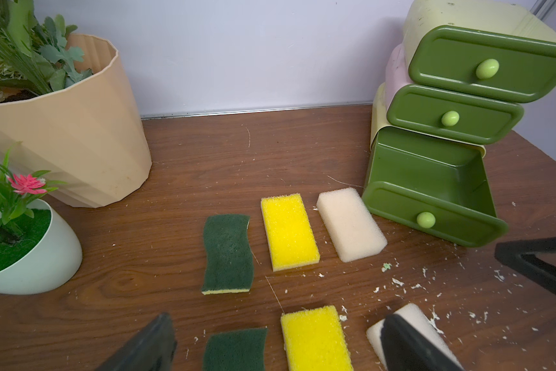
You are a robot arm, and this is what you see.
1. Sideways move to line up with the yellow sponge @ (294, 252), please.
Right by 2.7 cm.
2. What advance is still needed to bring the fingertips level with the yellow sponge @ (294, 252)?
18.5 cm.
3. Would the gripper still be short of the small white pot @ (49, 265) after advancing 20 cm in the direction it points? Reply YES or NO.
NO.
4. Would you say the small white pot @ (49, 265) is left or right of the gripper?
Left.
5. how far is the pale sponge @ (410, 312) in front of gripper along the direction its pointing
11.5 cm.
6. Looking at the gripper, is the pale sponge @ (410, 312) off to its left or its right?
Right.
